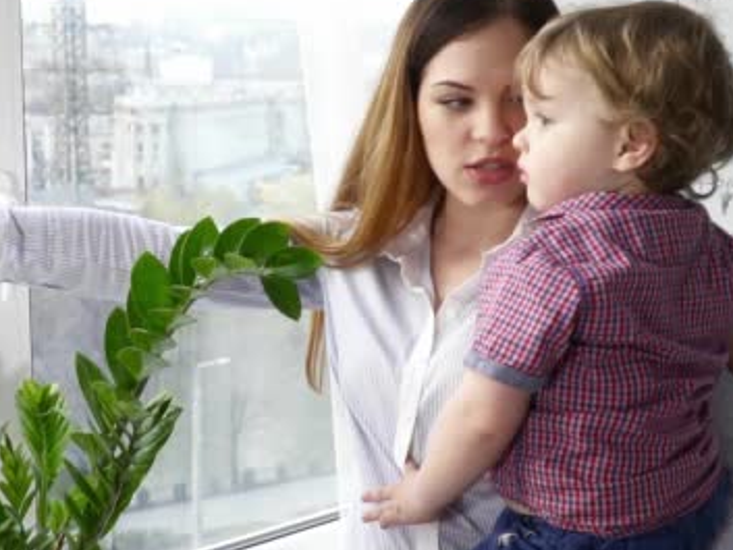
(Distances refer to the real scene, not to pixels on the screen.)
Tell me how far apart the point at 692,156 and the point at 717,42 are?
126 millimetres

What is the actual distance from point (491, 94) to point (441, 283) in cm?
24

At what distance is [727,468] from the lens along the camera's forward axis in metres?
1.38

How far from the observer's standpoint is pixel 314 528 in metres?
2.06

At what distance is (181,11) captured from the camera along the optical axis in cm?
166

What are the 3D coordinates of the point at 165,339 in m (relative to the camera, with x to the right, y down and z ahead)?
(-0.20, 0.06, 1.12)

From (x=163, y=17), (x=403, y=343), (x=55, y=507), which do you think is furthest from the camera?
(x=163, y=17)

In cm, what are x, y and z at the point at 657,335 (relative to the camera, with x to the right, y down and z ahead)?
(29, 6, 117)

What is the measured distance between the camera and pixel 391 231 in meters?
1.40

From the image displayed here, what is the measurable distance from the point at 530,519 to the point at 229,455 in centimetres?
76

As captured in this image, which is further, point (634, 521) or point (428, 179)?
point (428, 179)

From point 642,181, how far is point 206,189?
0.77 metres

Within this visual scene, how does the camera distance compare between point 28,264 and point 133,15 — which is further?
point 133,15

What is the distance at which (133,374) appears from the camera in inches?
43.8

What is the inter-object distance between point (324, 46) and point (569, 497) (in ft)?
2.38

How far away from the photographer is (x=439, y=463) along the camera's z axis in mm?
1231

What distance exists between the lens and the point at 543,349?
1.12m

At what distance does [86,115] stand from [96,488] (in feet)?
2.08

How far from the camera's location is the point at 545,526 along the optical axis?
4.09 ft

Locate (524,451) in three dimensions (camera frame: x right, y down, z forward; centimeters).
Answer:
(16, 18, 121)

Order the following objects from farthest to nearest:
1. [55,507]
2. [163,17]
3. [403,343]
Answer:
[163,17], [403,343], [55,507]

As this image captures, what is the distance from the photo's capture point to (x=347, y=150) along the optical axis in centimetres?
157

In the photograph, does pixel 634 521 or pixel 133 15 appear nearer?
pixel 634 521
